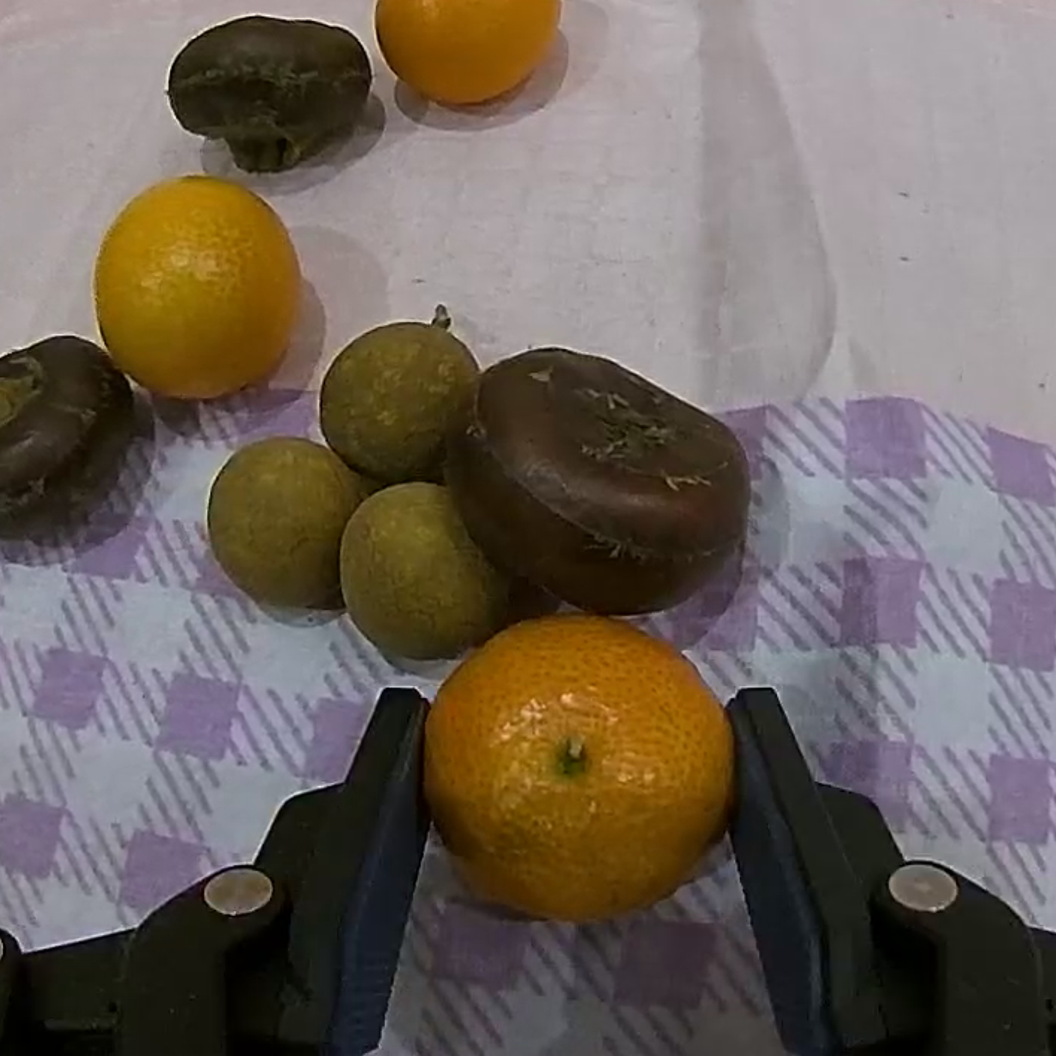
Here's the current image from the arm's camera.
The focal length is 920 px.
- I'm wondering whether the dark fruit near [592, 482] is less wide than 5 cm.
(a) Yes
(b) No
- a
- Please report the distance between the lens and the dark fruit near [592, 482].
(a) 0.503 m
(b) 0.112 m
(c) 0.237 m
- b
